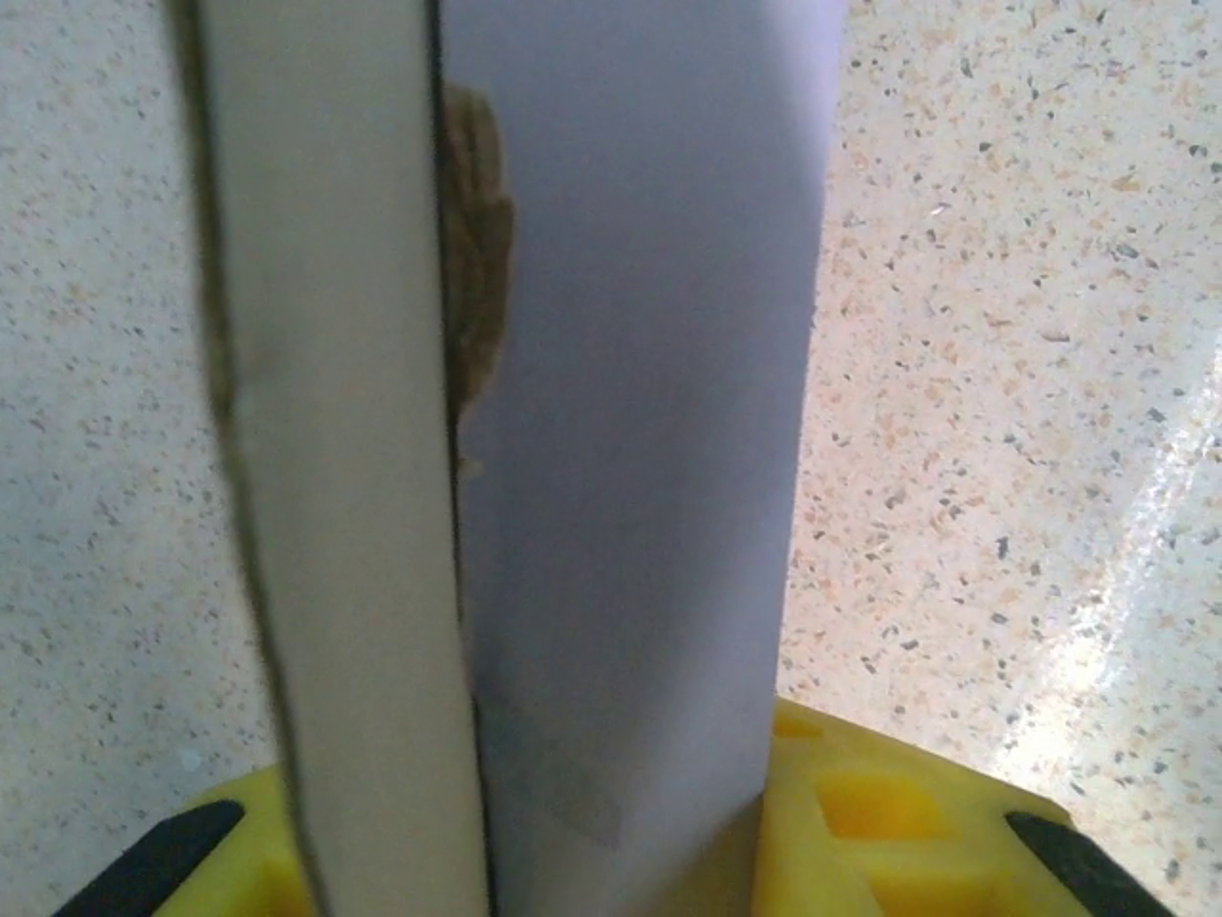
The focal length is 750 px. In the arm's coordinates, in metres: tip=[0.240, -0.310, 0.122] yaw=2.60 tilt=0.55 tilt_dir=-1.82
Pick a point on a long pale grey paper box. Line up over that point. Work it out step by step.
Long pale grey paper box: pixel (625, 511)
Spot straight below the gripper: (620, 730)
Error right in the image ≈ 0.008 m
Error up in the image ≈ 0.028 m
Image right, in the arm's axes = (cos(yaw), sin(yaw)) = (cos(2.60), sin(2.60)) = (-0.857, 0.516)
Image up, in the arm's axes = (-sin(yaw), cos(yaw)) = (-0.516, -0.857)
Move = error right · image right + error up · image up = 0.008 · (-0.857, 0.516) + 0.028 · (-0.516, -0.857) = (-0.021, -0.020) m
Goal = tip + move = (0.240, -0.310) + (-0.021, -0.020) = (0.219, -0.330) m
Length of the move = √((-0.021)² + (-0.020)²) = 0.029 m
Already lined up (within 0.02 m)? 0.029 ≥ 0.02, so no
